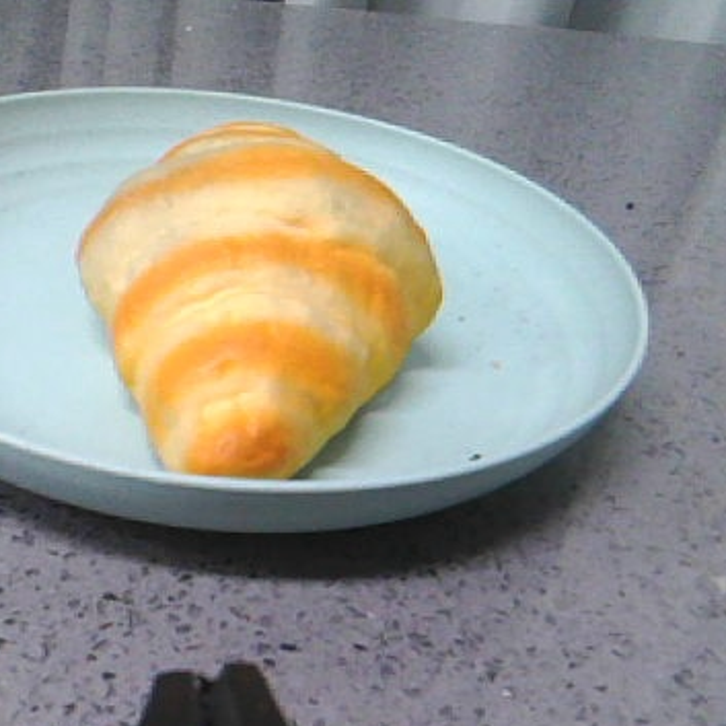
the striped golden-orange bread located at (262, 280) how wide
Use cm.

7.2

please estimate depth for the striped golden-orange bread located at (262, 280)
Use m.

0.206

